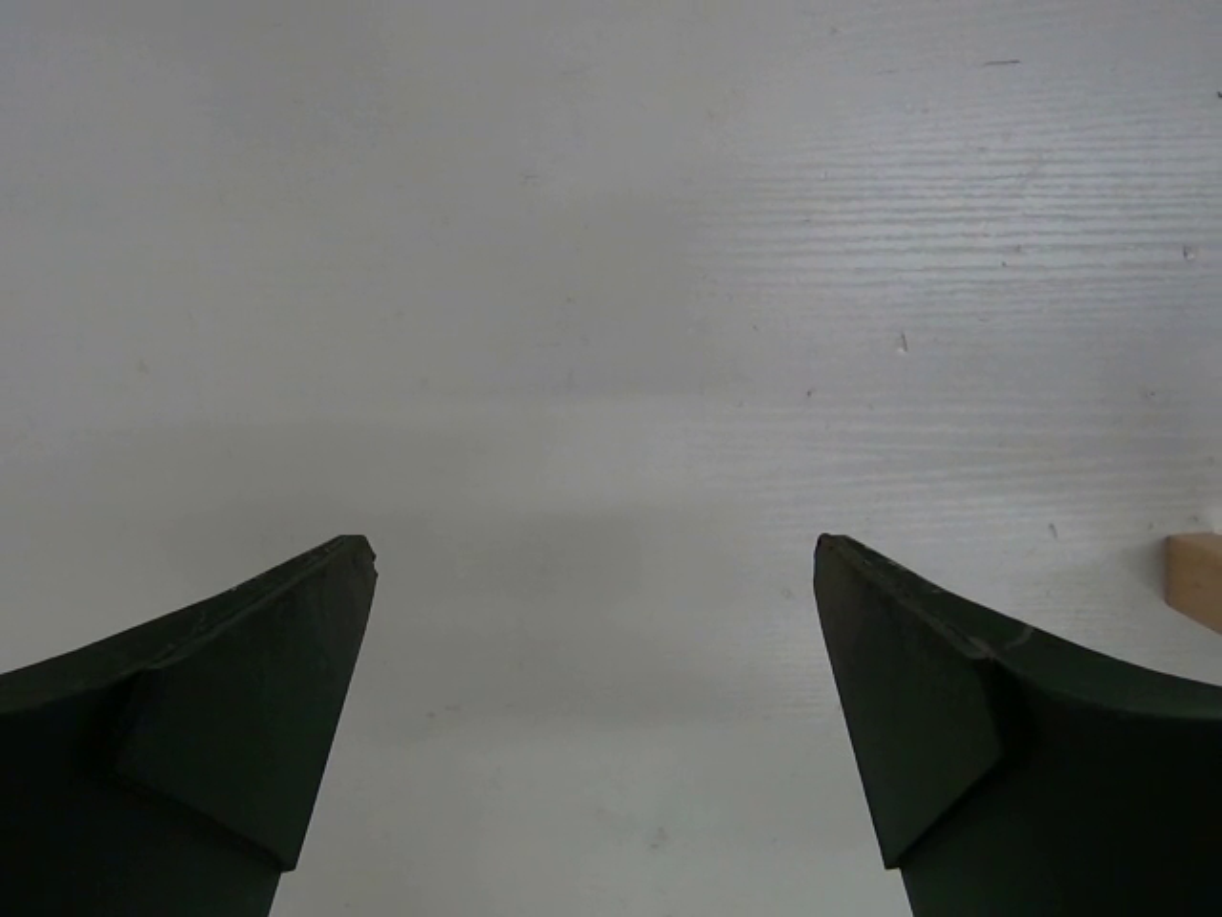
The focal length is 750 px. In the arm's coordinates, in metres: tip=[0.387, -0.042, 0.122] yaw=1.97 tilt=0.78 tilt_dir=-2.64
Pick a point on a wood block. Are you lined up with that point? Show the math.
Wood block: pixel (1194, 554)
Where the gripper would land if lowered vertically: (630, 481)
Offset right in the image ≈ 0.178 m
Offset up in the image ≈ -0.021 m
Image right, in the arm's axes = (cos(yaw), sin(yaw)) = (cos(1.97), sin(1.97)) = (-0.389, 0.921)
Image up, in the arm's axes = (-sin(yaw), cos(yaw)) = (-0.921, -0.389)
Move = offset right · image right + offset up · image up = 0.178 · (-0.389, 0.921) + (-0.021) · (-0.921, -0.389) = (-0.050, 0.172) m
Target = tip + move = (0.387, -0.042) + (-0.050, 0.172) = (0.337, 0.130) m
Distance to move = √((-0.050)² + 0.172²) = 0.179 m
Lined up (within 0.02 m)? 0.179 ≥ 0.02, so no
